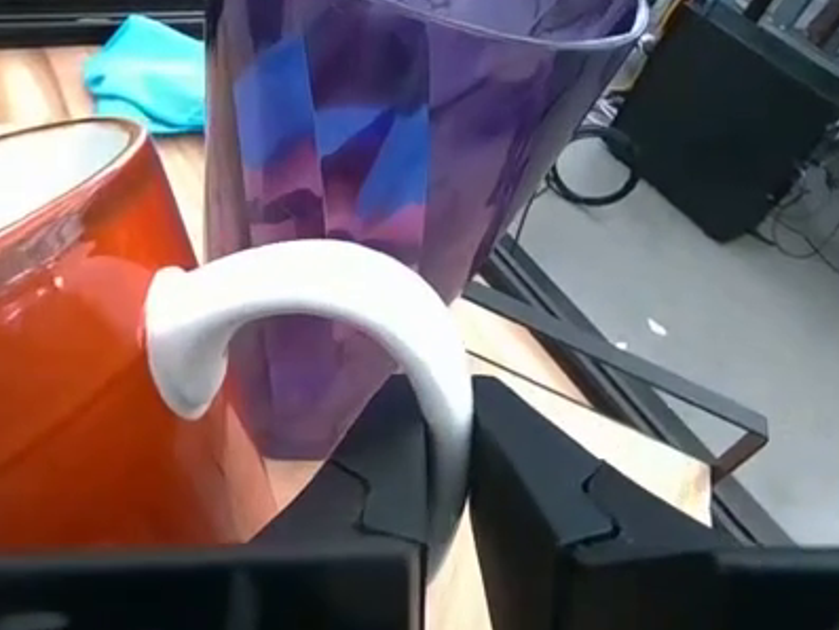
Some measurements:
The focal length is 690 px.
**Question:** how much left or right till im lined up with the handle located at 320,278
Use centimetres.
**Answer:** 2.0 centimetres left.

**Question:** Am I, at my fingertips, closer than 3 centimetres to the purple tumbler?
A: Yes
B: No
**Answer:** B: No

